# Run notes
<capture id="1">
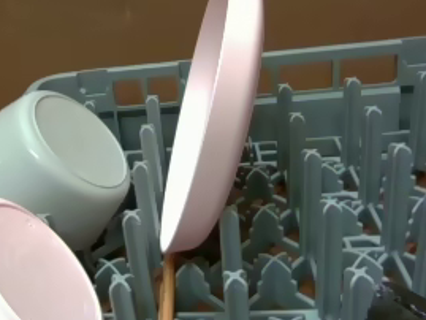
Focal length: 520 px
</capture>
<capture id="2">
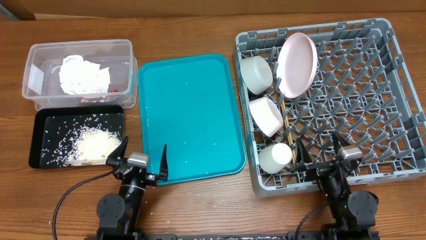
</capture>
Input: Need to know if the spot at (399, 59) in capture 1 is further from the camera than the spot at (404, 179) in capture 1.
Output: yes
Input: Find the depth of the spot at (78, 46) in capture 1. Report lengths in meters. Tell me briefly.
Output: Around 0.604 m.
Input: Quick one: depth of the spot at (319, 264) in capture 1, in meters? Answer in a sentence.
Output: The camera is 0.301 m from the spot at (319, 264) in capture 1.
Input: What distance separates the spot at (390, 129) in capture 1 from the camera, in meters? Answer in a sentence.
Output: The depth is 0.486 m.
